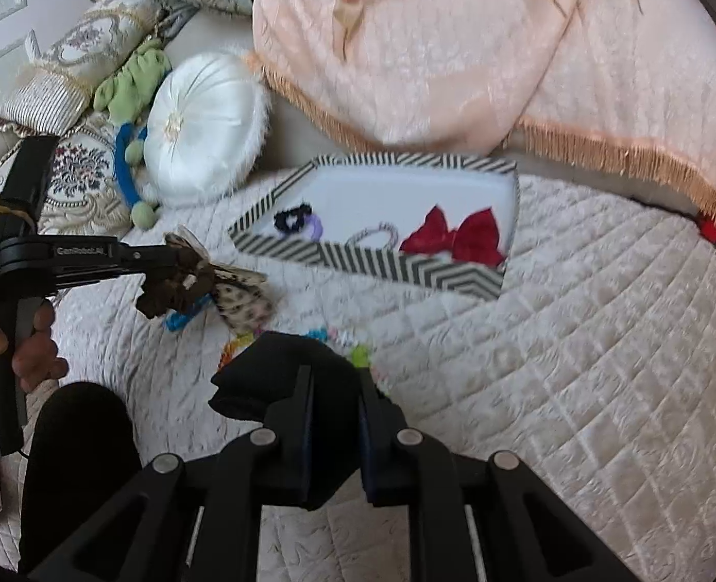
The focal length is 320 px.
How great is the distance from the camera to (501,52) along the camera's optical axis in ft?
1.009

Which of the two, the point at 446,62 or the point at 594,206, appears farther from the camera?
the point at 446,62

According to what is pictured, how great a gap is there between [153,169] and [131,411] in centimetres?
58.5

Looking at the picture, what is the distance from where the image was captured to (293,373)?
121mm

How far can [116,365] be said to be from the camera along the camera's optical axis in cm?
29.4

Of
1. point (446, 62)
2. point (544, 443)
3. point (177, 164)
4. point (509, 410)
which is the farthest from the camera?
point (177, 164)

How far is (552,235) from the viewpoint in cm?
30.3

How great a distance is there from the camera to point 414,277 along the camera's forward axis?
0.932ft

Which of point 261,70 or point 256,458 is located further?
point 261,70

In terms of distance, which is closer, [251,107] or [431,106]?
[431,106]

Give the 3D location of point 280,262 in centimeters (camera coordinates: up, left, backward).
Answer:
(3.3, 9.1, -36.4)

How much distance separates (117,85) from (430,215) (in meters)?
0.948

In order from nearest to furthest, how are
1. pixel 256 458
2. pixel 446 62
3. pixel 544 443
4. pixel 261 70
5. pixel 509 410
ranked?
pixel 256 458 → pixel 544 443 → pixel 509 410 → pixel 446 62 → pixel 261 70

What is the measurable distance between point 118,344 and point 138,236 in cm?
38.2

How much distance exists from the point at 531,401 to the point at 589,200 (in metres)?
0.320

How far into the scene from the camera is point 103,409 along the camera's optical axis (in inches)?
8.88

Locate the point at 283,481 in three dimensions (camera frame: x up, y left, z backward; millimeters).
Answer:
(-44, 17, -62)

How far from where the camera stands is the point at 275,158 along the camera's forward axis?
673 millimetres

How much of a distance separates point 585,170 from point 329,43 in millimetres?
441

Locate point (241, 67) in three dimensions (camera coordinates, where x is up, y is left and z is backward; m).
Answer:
(0.451, 0.221, -0.482)

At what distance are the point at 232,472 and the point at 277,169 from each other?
71.6 centimetres

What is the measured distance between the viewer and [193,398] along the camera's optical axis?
0.779ft

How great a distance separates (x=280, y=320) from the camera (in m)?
0.293
